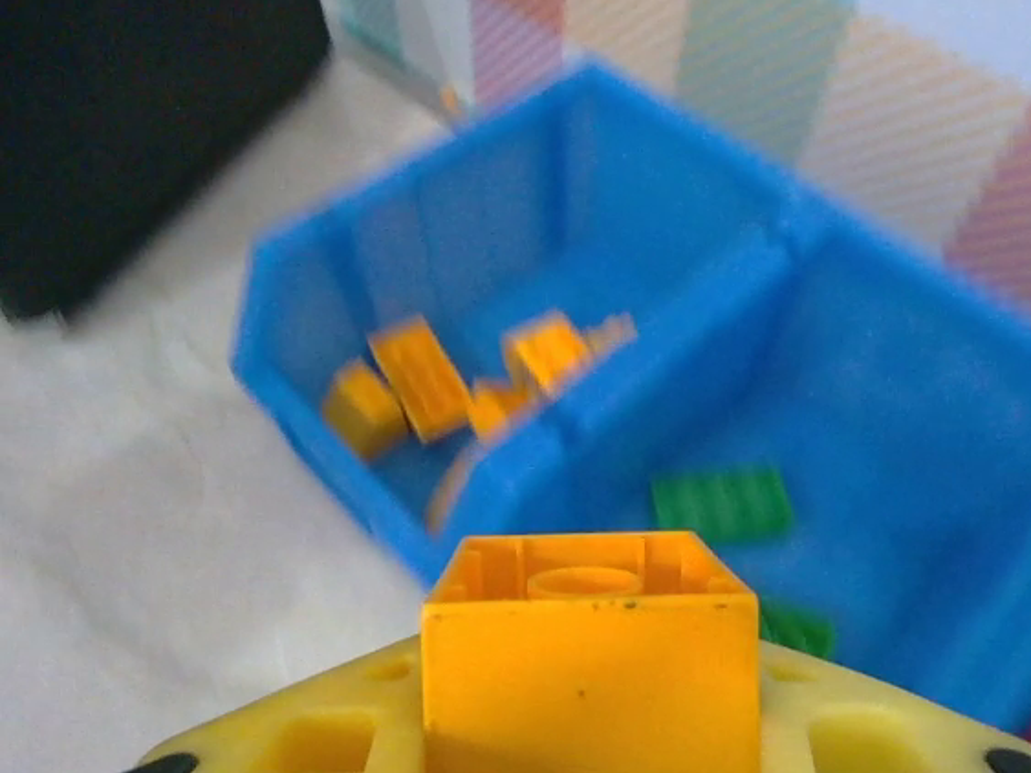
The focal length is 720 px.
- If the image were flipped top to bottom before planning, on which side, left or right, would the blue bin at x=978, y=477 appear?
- right
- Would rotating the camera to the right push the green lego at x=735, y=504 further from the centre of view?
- no
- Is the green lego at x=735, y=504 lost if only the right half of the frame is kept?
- no
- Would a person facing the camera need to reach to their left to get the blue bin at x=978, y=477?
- yes
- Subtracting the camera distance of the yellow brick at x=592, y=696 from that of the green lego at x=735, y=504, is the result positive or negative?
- positive
